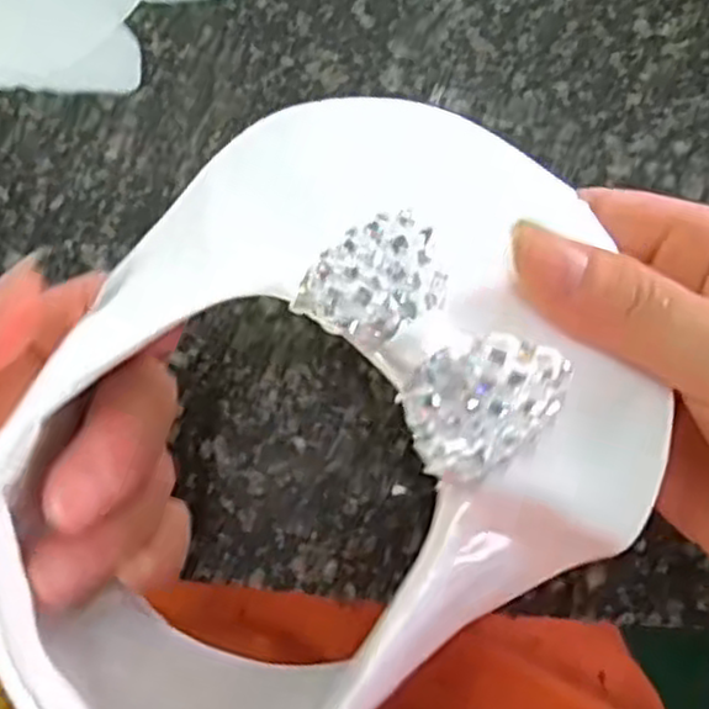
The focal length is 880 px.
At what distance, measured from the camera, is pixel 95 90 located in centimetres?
31.3

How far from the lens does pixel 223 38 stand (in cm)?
31.3

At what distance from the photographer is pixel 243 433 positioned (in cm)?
29.8

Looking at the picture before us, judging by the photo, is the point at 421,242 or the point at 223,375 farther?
the point at 223,375

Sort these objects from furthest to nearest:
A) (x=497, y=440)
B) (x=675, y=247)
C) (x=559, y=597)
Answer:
(x=559, y=597)
(x=675, y=247)
(x=497, y=440)

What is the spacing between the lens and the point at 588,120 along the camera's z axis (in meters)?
0.301

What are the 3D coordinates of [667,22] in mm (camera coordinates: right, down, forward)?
(113, -119, 302)

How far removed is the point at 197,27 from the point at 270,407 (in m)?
0.138

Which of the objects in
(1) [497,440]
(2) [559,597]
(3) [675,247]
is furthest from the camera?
(2) [559,597]

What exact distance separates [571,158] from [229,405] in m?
0.144

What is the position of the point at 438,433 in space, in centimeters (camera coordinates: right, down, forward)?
(1.7, 1.6, 18.1)

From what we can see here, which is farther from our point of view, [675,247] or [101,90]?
[101,90]

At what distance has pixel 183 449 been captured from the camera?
0.299 m

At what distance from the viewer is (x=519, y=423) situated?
0.592 feet

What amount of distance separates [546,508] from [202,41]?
0.699 feet

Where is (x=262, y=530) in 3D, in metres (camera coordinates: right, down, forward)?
(-0.029, 0.056, 0.294)

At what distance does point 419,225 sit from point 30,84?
0.188m

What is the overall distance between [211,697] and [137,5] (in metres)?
0.232

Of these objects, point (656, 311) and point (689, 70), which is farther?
point (689, 70)

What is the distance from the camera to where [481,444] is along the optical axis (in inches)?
7.06

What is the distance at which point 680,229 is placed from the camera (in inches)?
8.31

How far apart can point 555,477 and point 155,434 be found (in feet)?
0.310

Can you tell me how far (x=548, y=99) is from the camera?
30.3cm
